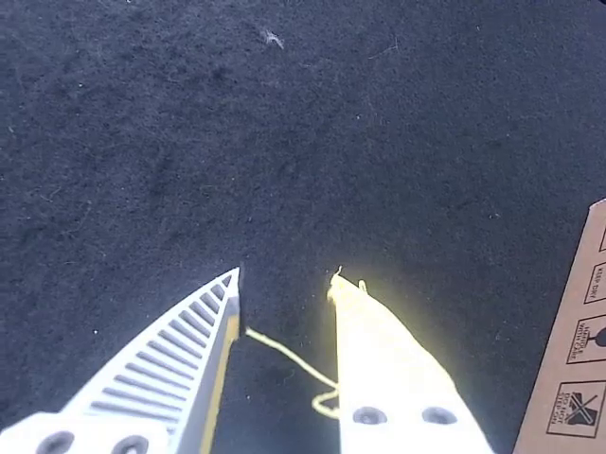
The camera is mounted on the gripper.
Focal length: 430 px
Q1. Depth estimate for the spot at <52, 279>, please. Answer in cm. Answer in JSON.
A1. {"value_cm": 16.6}

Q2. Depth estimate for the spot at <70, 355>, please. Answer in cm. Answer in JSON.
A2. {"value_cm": 15.8}

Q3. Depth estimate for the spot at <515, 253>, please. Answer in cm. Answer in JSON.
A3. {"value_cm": 21.7}

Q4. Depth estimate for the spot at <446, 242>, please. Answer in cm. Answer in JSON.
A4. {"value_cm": 21.1}

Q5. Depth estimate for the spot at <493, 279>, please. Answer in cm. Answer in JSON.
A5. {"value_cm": 20.9}

